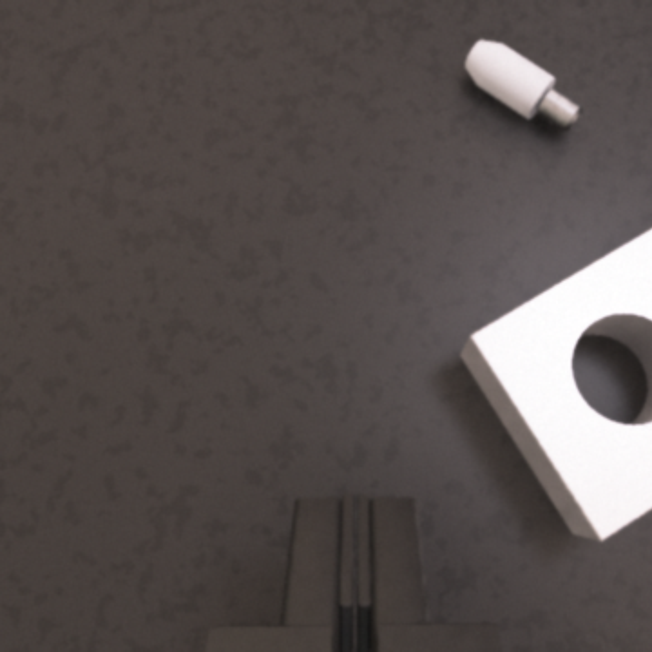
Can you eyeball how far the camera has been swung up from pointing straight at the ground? 15°
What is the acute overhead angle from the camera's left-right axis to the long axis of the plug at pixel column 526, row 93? 39°
